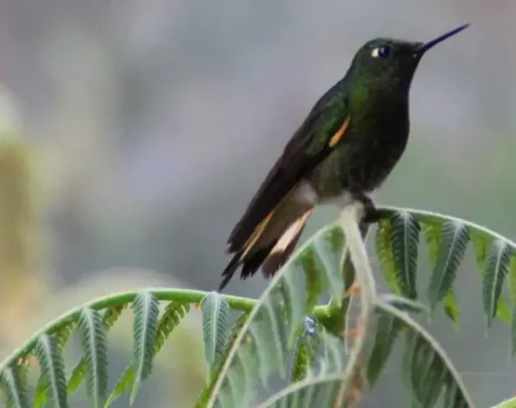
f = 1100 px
> 200 millimetres: is the hummingbird at (332, 154) farther than that from the camera?
Yes.
> Note to self: check how much farther pixel (501, 337) is from the camera than the green leaf at (144, 336). [mm] Say it as you would aloud.
One hundred seventy-seven millimetres.
> So how far away from us is pixel (249, 188) in this picture in mm? Say it as you would aloud.
Four hundred eighty-two millimetres.
> how far away is pixel (152, 41) from the camera in this shot
[mm] Say it as you would aloud.
Four hundred seventy-four millimetres.
> How far does the camera sit from pixel (168, 100) in mm? Say it as you would aloud.
Four hundred seventy-seven millimetres.
> Work out how far the hummingbird at (332, 154) is from the green leaf at (144, 336). [mm] Say it as you would aloud.
Ninety-eight millimetres.
